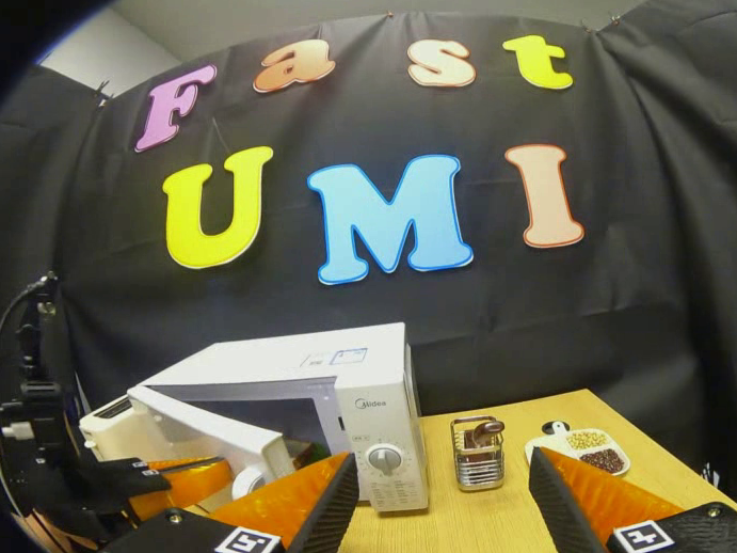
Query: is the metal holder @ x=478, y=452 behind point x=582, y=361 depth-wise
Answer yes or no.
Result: no
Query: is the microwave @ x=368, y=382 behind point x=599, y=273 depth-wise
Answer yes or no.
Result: no
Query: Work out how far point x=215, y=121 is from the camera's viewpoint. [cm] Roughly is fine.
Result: Approximately 80cm.
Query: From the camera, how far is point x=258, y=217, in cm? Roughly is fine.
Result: About 76cm from the camera.
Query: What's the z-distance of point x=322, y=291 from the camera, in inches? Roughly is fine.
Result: The depth is 29in.
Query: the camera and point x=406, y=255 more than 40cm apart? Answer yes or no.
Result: yes
